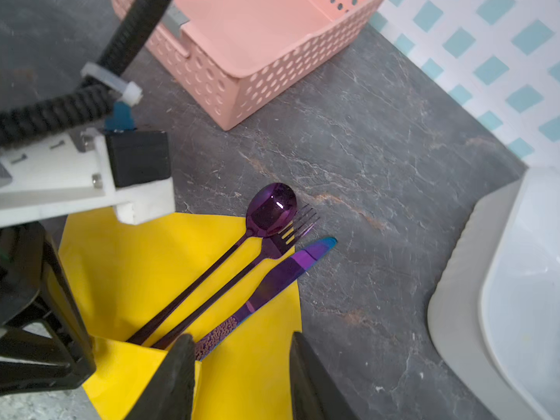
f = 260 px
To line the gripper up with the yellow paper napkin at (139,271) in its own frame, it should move 3 inches left and 2 inches down.
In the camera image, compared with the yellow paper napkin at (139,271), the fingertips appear lower.
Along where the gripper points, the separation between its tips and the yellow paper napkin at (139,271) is 4 inches.
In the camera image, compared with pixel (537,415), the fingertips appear higher.
